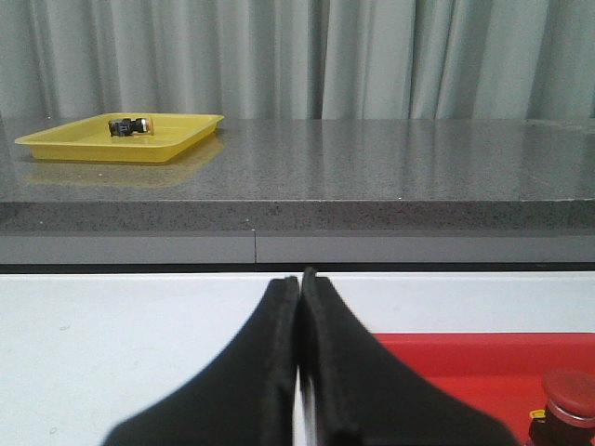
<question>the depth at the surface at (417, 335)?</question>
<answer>0.399 m</answer>
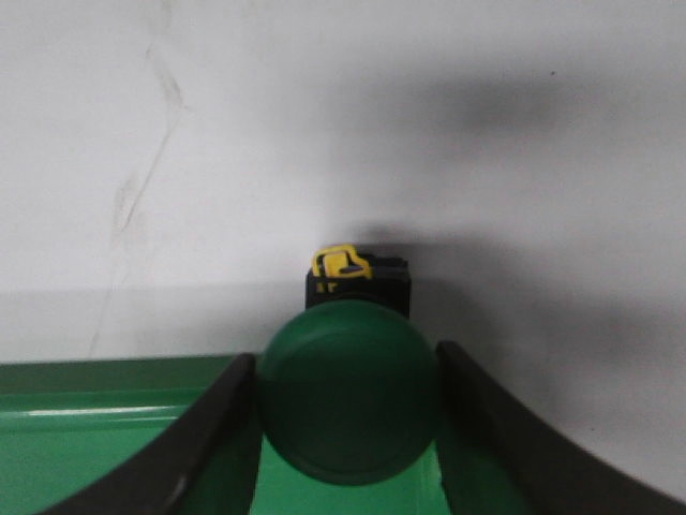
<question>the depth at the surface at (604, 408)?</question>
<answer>0.189 m</answer>
